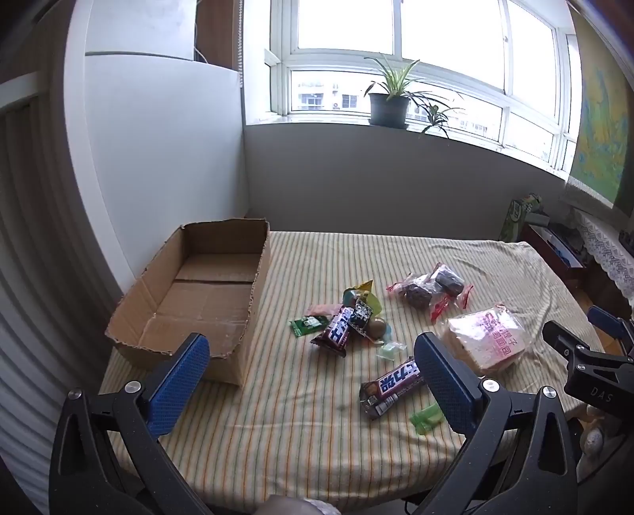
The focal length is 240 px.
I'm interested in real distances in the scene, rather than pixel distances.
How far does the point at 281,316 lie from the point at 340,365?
0.101 m

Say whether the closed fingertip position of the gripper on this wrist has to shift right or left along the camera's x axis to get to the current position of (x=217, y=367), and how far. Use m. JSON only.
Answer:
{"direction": "left", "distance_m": 0.084}

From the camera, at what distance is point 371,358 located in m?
0.253

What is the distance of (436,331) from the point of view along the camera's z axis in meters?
0.281

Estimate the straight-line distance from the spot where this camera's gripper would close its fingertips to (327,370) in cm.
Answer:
13.8

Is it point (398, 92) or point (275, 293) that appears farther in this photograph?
point (398, 92)

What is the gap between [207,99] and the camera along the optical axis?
45.1cm

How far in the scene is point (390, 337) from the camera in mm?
276

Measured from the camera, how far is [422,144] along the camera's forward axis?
705 millimetres

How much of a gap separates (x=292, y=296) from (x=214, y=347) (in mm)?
130

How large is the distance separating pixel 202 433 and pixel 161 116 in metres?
0.470

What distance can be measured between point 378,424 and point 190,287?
0.315 metres

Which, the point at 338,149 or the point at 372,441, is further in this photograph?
the point at 338,149

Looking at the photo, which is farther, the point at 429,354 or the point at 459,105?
the point at 459,105

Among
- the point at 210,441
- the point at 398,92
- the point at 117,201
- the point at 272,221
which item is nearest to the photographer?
the point at 210,441

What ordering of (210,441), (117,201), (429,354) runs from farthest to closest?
1. (117,201)
2. (210,441)
3. (429,354)

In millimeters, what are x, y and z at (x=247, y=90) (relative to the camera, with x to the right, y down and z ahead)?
(-223, -597, 663)

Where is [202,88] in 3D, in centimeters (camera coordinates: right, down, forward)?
(-25.3, -40.4, 41.3)

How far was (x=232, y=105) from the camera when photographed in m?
0.589

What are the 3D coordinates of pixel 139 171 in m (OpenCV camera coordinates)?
(-0.268, -0.143, 0.289)

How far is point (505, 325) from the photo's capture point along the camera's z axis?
0.225m

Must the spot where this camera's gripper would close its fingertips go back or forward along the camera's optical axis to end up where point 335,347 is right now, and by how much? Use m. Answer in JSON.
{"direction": "forward", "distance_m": 0.122}

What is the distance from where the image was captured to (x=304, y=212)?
0.887 meters

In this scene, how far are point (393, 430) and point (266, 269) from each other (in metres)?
0.266

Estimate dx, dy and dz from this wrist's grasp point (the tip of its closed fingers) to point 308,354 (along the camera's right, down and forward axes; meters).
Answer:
(-0.005, 0.066, 0.128)

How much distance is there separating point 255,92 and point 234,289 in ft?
2.645

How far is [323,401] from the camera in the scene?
213 mm
